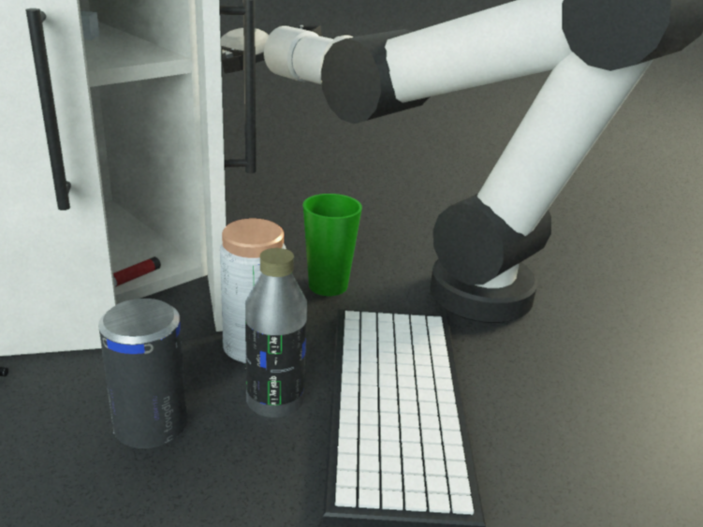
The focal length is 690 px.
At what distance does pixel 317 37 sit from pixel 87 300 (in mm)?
456

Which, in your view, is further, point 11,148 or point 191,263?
point 191,263

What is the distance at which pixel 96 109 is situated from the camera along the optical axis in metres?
0.953

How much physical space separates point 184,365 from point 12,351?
0.582ft

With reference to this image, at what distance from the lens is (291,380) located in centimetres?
64.7

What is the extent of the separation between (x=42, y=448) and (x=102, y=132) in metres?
0.510

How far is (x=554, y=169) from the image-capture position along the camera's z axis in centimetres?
72.6

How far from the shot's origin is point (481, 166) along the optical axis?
128.8cm

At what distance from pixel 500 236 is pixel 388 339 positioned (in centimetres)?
16.8

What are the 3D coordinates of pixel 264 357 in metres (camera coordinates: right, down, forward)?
(-0.079, 0.085, 0.628)

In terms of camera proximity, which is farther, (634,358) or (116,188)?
(116,188)

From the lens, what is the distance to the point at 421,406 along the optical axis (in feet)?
2.177

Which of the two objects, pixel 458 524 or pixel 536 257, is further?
pixel 536 257

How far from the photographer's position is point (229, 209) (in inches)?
41.68

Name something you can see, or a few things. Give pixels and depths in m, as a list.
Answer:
- cup (330, 241): 0.812 m
- can (144, 372): 0.571 m
- marker (136, 270): 0.828 m

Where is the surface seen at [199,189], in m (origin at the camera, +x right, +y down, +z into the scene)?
(-0.181, -0.088, 0.824)

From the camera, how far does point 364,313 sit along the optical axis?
0.800m

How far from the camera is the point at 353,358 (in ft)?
2.370
